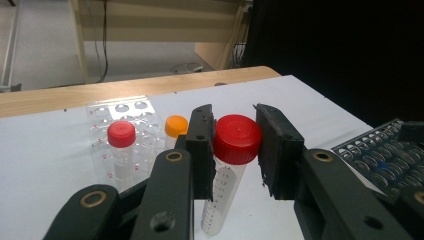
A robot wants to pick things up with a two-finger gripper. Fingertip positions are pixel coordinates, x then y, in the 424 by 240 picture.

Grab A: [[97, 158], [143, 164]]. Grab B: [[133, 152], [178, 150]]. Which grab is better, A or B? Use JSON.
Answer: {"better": "A", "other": "finger_hits_object"}

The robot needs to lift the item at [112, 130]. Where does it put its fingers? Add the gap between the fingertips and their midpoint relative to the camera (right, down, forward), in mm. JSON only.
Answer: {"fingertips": [[96, 158], [149, 151]], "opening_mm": 43, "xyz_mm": [-77, 30, 189]}

